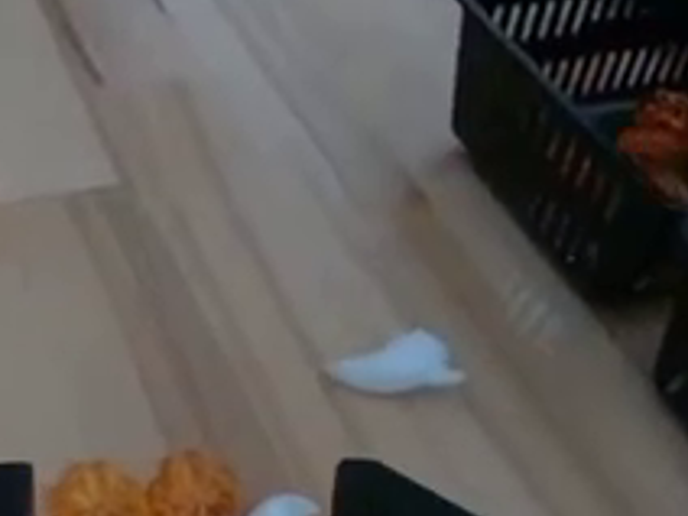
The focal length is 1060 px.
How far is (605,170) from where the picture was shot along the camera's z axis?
0.313 meters

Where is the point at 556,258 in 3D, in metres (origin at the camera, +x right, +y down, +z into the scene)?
(0.061, 0.001, 0.344)

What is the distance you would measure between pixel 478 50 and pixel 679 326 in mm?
105

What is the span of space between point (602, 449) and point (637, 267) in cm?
5.3

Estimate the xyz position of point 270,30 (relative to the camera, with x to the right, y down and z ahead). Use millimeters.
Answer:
(-29, -85, 408)

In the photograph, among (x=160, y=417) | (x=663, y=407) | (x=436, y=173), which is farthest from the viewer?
(x=436, y=173)

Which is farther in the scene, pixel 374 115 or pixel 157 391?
pixel 374 115

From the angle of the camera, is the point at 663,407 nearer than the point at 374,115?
Yes

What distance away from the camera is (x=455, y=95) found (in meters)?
0.368

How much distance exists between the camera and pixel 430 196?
361mm

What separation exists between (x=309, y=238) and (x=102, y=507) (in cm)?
12.3

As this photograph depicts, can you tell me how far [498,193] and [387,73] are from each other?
72 mm

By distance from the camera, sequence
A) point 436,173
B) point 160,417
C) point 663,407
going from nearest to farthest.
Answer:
1. point 160,417
2. point 663,407
3. point 436,173

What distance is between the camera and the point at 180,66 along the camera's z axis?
0.379 m

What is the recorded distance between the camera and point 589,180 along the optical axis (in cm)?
32.1

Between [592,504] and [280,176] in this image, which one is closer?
[592,504]

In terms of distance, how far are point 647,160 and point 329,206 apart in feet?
0.390

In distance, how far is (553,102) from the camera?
0.324 meters

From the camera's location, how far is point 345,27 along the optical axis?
0.421 metres

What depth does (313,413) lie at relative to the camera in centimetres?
28.6

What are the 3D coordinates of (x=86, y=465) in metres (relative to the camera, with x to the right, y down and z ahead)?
(-0.061, 0.050, 0.246)

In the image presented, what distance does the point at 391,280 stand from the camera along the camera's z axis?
329mm

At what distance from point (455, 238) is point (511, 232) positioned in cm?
1.9
